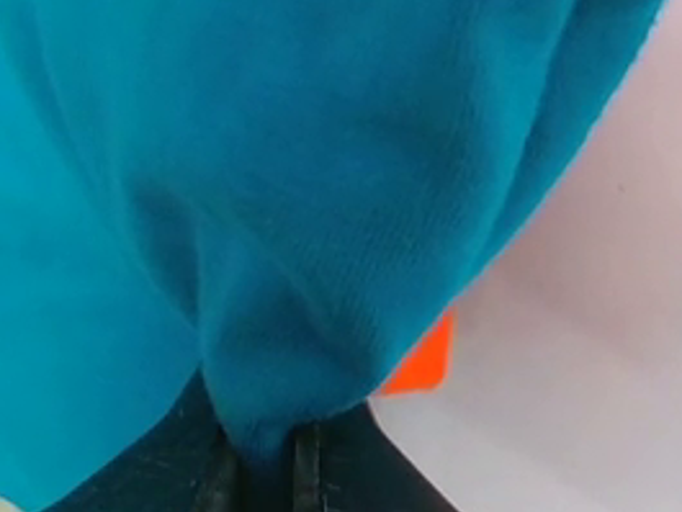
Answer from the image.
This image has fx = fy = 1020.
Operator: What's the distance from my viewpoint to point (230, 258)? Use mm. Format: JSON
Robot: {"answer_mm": 117}
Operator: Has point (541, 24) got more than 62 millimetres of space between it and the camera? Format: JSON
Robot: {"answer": true}
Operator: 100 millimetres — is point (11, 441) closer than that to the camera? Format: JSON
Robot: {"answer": false}
